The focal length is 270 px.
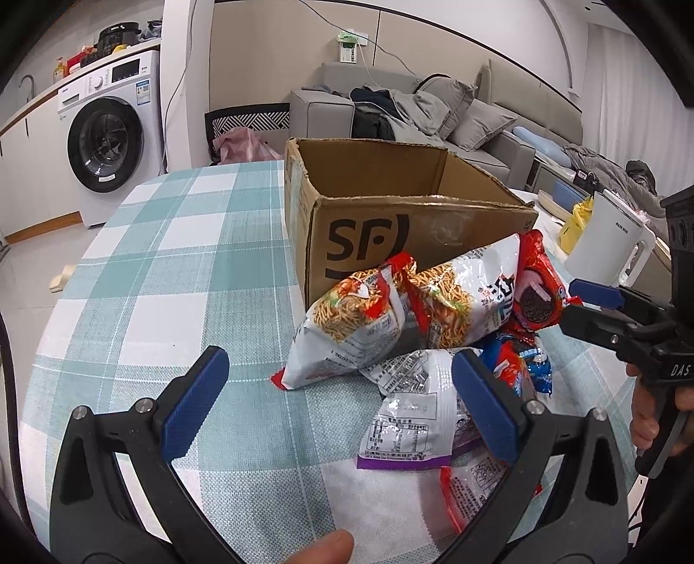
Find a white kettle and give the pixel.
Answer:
[607, 239]

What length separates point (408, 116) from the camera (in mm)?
1282

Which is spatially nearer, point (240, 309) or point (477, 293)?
point (477, 293)

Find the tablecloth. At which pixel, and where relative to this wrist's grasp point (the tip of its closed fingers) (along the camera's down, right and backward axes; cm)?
[174, 269], offset (-4.3, -18.9, -13.1)

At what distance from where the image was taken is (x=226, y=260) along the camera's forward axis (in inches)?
11.08

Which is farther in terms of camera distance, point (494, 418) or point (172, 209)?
point (172, 209)

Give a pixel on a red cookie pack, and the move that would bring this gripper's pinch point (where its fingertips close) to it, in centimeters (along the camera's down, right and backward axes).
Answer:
(536, 286), offset (-2.7, 15.5, -4.0)

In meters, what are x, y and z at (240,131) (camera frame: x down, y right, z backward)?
(-1.021, -0.708, -1.596)

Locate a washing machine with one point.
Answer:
(113,139)

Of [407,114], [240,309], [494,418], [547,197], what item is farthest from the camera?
[407,114]

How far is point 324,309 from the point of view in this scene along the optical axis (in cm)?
14.8

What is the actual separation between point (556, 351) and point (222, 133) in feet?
6.82

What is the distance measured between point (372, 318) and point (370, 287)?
0.02m

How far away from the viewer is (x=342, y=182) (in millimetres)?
298

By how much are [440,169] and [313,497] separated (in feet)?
1.22

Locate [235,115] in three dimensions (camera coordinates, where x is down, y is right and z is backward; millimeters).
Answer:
(-1135, -743, -1532)

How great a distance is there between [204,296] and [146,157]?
1.39m

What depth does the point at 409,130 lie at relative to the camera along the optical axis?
112.5cm

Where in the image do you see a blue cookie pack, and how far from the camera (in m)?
(529, 369), 0.171 m

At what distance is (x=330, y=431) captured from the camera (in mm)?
155

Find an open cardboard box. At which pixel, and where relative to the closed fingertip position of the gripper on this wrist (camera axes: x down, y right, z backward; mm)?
(369,234), offset (-61, 18, -38)

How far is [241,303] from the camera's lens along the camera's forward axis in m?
0.24

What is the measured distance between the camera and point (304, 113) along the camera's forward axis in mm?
1036
